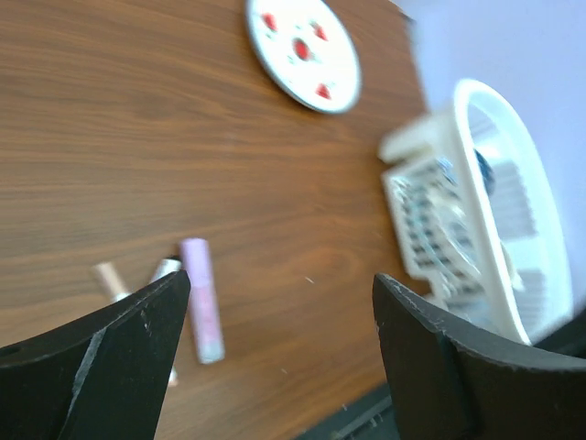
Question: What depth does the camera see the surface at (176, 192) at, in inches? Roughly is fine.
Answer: Approximately 14 inches.

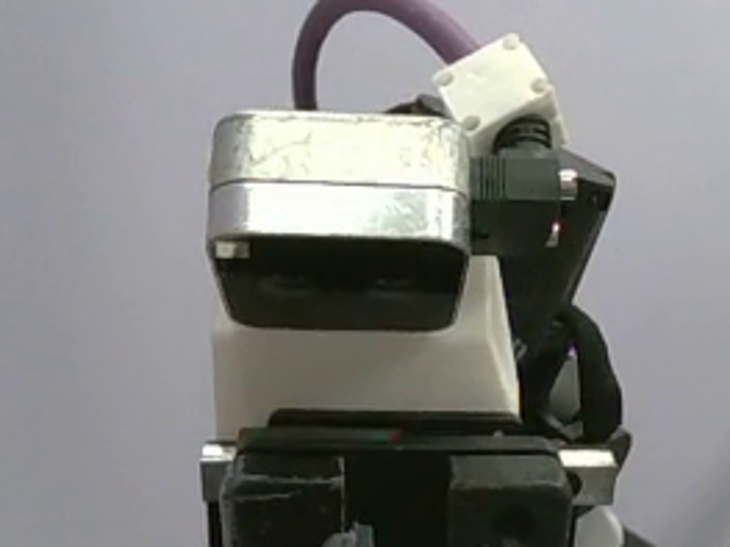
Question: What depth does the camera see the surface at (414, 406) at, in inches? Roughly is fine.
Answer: Approximately 8 inches.

